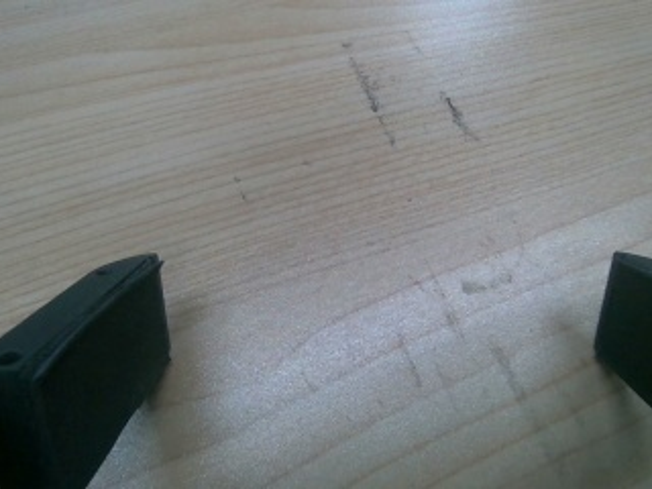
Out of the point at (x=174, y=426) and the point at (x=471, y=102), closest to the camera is the point at (x=174, y=426).
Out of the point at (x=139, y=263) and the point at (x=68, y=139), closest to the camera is the point at (x=139, y=263).
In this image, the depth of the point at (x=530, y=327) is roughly 10 centimetres.
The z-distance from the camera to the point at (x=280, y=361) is 10 centimetres.
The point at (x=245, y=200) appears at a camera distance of 11 centimetres.
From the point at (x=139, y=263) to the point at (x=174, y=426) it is 4 centimetres.
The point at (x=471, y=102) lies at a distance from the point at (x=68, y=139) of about 11 centimetres.
